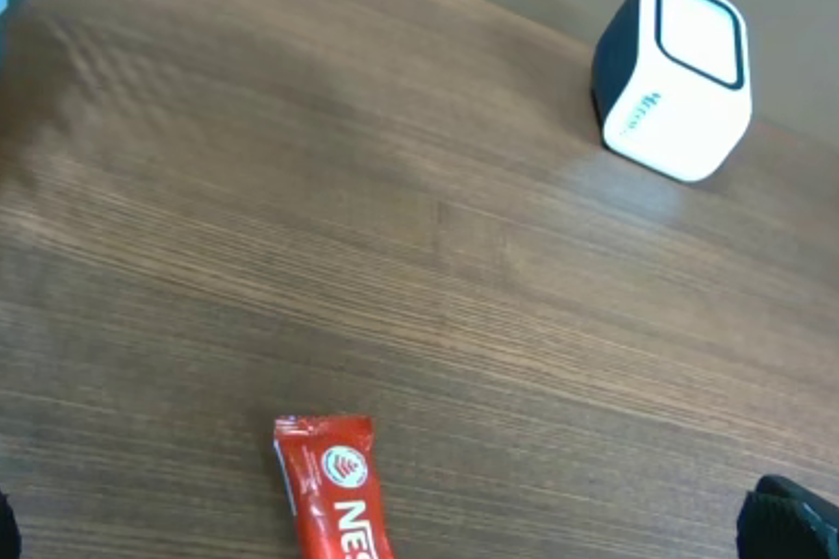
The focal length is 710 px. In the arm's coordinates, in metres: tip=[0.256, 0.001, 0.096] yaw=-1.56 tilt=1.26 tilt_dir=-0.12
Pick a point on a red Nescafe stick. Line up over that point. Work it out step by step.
Red Nescafe stick: pixel (320, 442)
Where the gripper would land: below the picture
Gap right in the picture ≈ 0.023 m
Gap up in the picture ≈ 0.075 m
Picture right, in the arm's axes = (cos(yaw), sin(yaw)) = (cos(-1.56), sin(-1.56)) = (0.011, -1.000)
Picture up, in the arm's axes = (-sin(yaw), cos(yaw)) = (1.000, 0.011)
Move = gap right · picture right + gap up · picture up = 0.023 · (0.011, -1.000) + 0.075 · (1.000, 0.011) = (0.075, -0.022) m
Goal = tip + move = (0.256, 0.001) + (0.075, -0.022) = (0.331, -0.021) m
Distance to move = √(0.075² + (-0.022)²) = 0.078 m
Already lined up (within 0.02 m)? 0.078 ≥ 0.02, so no
